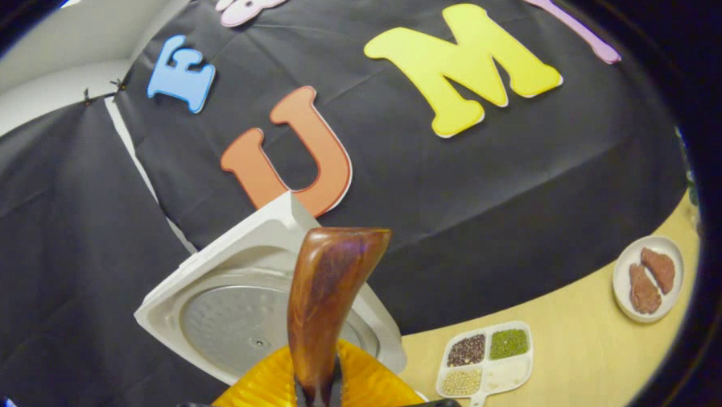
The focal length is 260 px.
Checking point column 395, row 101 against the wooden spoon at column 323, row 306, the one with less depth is the wooden spoon at column 323, row 306.
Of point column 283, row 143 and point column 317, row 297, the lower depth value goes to point column 317, row 297.
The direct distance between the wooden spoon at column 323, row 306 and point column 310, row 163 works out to 48.9 cm.
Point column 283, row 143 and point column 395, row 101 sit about 26.2 cm from each other.
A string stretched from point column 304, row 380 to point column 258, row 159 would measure 55.8 cm.
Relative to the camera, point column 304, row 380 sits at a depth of 7.8 cm.
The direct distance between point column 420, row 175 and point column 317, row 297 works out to 45.3 cm.
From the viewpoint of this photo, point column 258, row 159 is 55.5 cm away.
